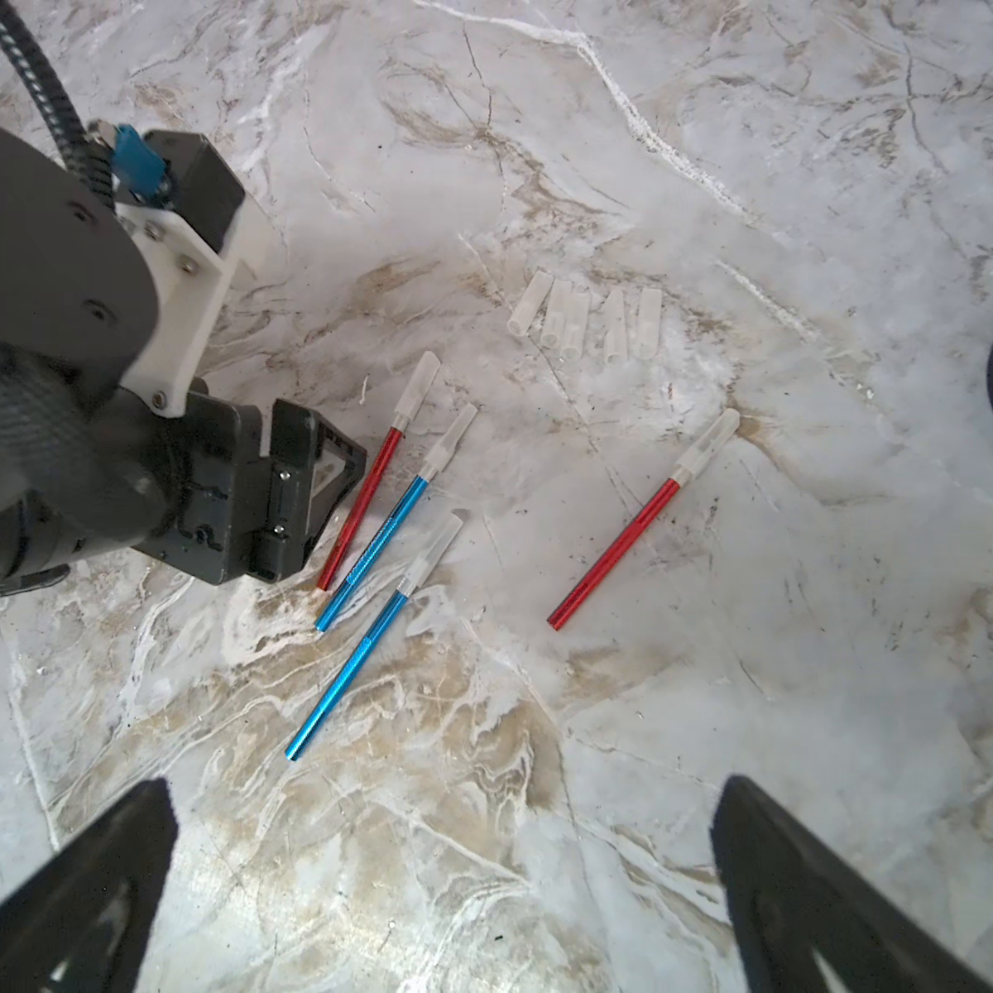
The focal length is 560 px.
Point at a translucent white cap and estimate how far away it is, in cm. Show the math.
Pixel: (691, 463)
Opposite edges: (675, 481), (736, 411)
Apparent size = sqrt((736 - 675)**2 + (481 - 411)**2) = 93 px
Real size ~ 4.9 cm
Distance from the camera = focal length * real size / apparent size = 560 * 4.9 / 93 = 29.5 cm
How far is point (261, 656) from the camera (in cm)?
30.2
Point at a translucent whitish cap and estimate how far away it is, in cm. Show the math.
Pixel: (432, 553)
Opposite edges: (402, 593), (457, 516)
Apparent size = sqrt((457 - 402)**2 + (593 - 516)**2) = 95 px
Real size ~ 4.9 cm
Distance from the camera = focal length * real size / apparent size = 560 * 4.9 / 95 = 28.9 cm
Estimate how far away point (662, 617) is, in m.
0.275
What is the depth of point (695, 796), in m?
0.250
